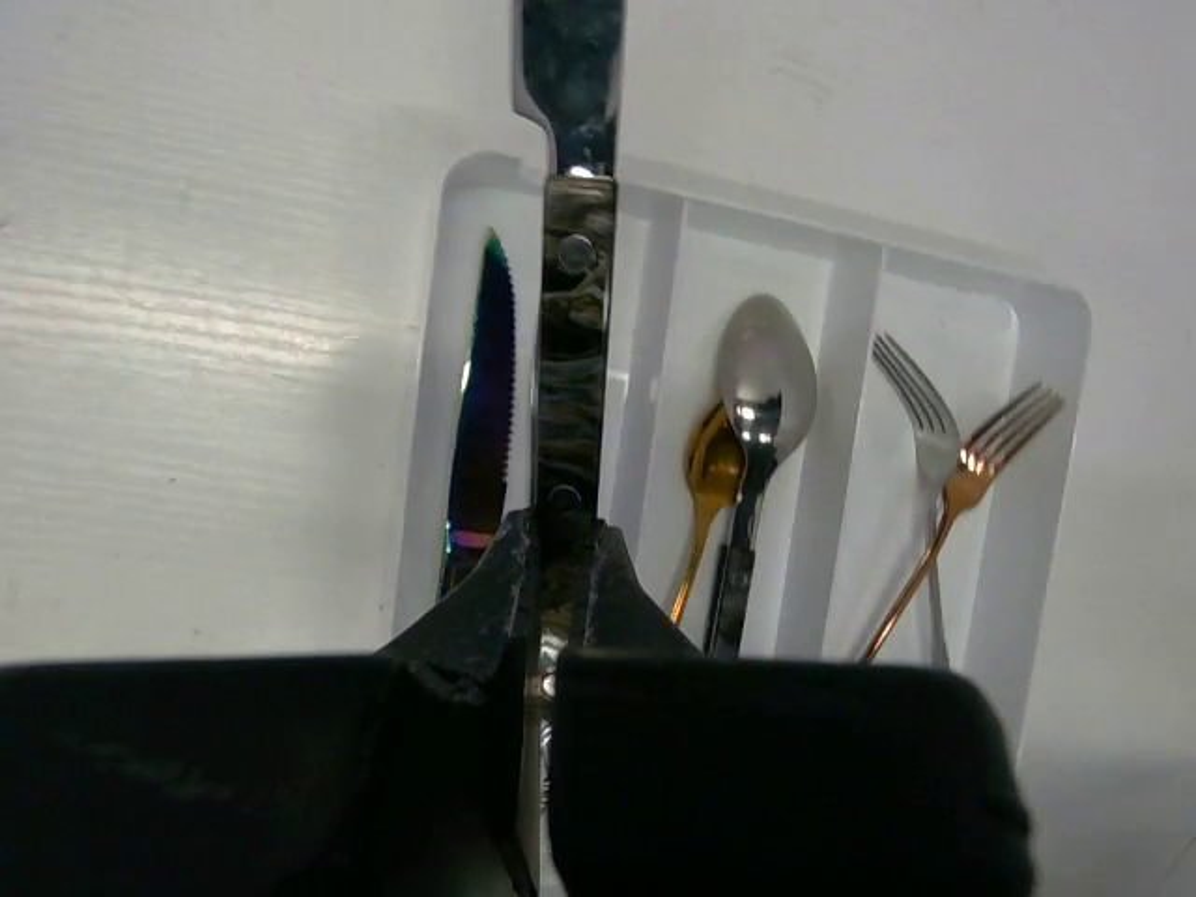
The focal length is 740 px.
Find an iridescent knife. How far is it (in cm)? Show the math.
Pixel: (483, 428)
Endpoints: (460, 414), (510, 419)
Size in pixels = √((510 - 460)² + (419 - 414)²) = 50 px
True size ≈ 1.7 cm
Distance from the camera = focal length × true size / size in pixels = 740 × 1.7 / 50 = 25.2 cm
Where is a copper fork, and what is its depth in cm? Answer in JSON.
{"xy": [972, 468], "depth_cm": 30.1}
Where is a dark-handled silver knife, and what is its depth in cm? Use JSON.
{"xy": [567, 281], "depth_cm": 12.4}
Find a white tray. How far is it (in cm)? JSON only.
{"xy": [1051, 327], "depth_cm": 31.0}
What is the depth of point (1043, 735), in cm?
35.8
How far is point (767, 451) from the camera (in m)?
0.28
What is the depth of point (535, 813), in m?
0.09
